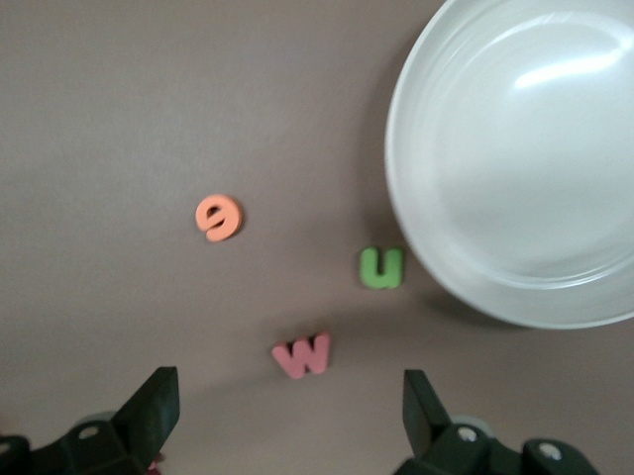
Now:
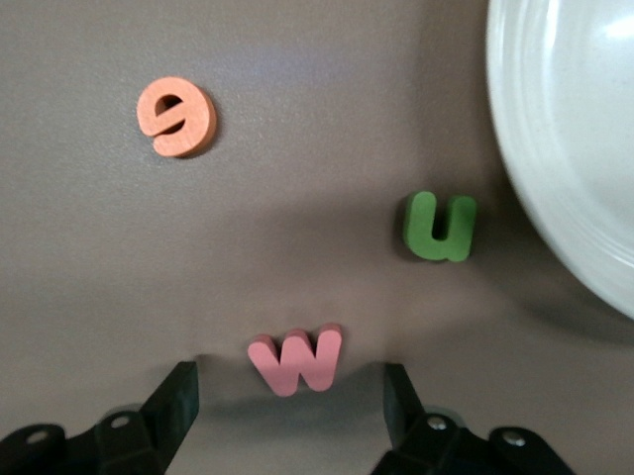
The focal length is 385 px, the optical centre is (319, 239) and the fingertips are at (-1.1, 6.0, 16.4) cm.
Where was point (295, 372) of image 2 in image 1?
[302, 363]
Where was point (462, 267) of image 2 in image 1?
[396, 290]
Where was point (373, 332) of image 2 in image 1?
[348, 335]
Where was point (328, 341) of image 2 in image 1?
[321, 342]
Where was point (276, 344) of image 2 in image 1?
[289, 346]
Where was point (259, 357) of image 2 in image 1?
[279, 356]
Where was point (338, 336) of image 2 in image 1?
[327, 339]
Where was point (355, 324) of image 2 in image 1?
[336, 330]
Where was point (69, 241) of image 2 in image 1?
[157, 294]
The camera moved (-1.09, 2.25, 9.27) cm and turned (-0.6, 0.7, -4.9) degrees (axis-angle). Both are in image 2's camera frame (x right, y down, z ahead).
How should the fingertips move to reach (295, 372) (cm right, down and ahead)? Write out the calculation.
Same point in image 1: (302, 363)
Lens distortion: small
With the camera's turn undone = (302, 363) rotated by (0.6, -0.7, 4.9) degrees = (287, 357)
Parallax in y = 357 - 372 = -15 px
Pixels from centre = 357 - 239 = 118 px
Depth = (focal length * move down - pixels from centre * move ahead) / parallax = (385 * 2.25 - 118 * 9.27) / (-15) = (866.25 - 1093.86) / (-15) = -227.61 / (-15) = 15.2 cm
Right of the camera = (x - centre x) * depth / focal length = (295 - 319) * 15.2 / 385 = -0.9 cm
Down from the camera = (y - centre y) * depth / focal length = (372 - 239) * 15.2 / 385 = 5.3 cm
From the fingertips = (right, down, depth) - fingertips = (-0.9, 5.3, 15.2) - (-1.1, 6.0, 16.4) = (0.2, -0.7, -1.2) cm
Would closing now pinch that exact spot? yes
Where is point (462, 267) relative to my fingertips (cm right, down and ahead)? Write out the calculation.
Same point in image 1: (396, 290)
Lens distortion: small
With the camera's turn undone = (396, 290) rotated by (0.6, -0.7, 4.9) degrees = (387, 292)
Parallax in x = 387 - 462 = -75 px
Pixels from centre = 387 - 319 = 68 px
Depth = (focal length * move right - pixels from centre * move ahead) / parallax = (385 * (-1.09) - 68 * 9.27) / (-75) = (-419.65 - 630.36) / (-75) = -1050.01 / (-75) = 14.0 cm
Right of the camera = (x - centre x) * depth / focal length = (462 - 319) * 14.0 / 385 = 5.2 cm
Down from the camera = (y - centre y) * depth / focal length = (267 - 239) * 14.0 / 385 = 1.0 cm
From the fingertips = (right, down, depth) - fingertips = (5.2, 1.0, 14.0) - (-1.1, 6.0, 16.4) = (6.3, -5.0, -2.4) cm
Would closing now pinch that exact spot? no
